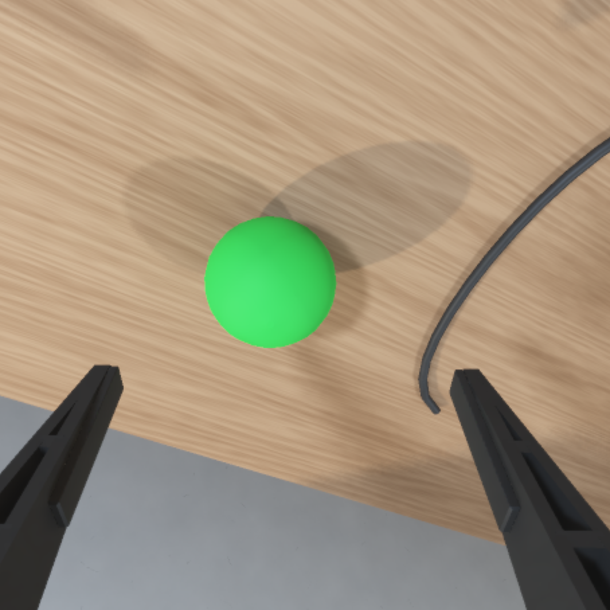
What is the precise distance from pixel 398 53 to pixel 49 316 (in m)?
0.209

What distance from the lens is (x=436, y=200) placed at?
0.747 feet

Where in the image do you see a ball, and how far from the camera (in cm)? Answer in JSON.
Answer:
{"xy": [270, 281], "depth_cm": 18.8}

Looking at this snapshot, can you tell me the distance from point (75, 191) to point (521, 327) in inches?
9.33

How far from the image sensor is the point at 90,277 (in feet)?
0.800

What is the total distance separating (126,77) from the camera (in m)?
0.188

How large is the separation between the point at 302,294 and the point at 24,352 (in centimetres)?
17.6

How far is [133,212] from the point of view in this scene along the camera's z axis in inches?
8.80

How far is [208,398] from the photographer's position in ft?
0.990

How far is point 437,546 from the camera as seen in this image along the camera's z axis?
871mm

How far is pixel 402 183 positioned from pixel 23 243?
178 millimetres

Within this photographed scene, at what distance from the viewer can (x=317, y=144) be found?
0.209m

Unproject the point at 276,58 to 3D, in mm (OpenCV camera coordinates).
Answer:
(-11, -93, 187)

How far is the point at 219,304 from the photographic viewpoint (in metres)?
0.198

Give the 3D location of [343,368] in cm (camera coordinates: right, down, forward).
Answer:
(2.2, 3.7, 29.2)
